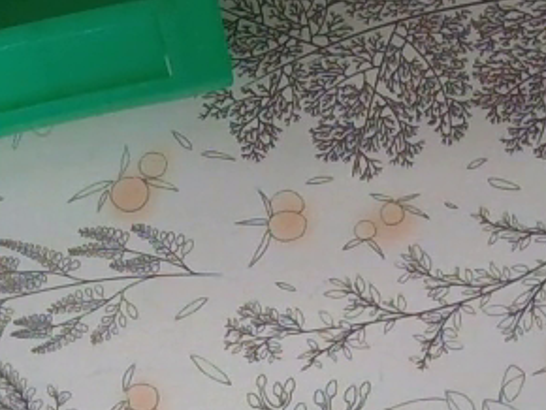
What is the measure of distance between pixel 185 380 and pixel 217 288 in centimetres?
2.8

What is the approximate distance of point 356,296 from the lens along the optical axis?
0.703 ft

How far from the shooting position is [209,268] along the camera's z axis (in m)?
0.216

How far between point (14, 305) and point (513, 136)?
156 mm

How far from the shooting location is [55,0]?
8.71 inches

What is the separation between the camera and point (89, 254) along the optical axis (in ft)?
0.716

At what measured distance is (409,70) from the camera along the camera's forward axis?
219 mm

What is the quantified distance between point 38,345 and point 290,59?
0.374 ft

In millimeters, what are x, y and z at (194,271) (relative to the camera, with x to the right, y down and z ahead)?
(-23, 20, 217)

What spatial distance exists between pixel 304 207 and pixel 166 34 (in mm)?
67

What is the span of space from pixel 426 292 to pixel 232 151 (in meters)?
0.070

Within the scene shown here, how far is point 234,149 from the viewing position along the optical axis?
0.719 feet

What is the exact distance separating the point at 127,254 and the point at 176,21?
75 millimetres

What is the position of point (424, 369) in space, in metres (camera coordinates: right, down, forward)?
(0.043, 0.047, 0.212)

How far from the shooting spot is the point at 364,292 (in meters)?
0.214

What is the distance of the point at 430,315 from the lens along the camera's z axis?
0.213 meters

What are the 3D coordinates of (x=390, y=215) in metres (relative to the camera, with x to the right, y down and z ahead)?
(0.034, 0.003, 0.216)

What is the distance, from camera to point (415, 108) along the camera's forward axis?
218 mm
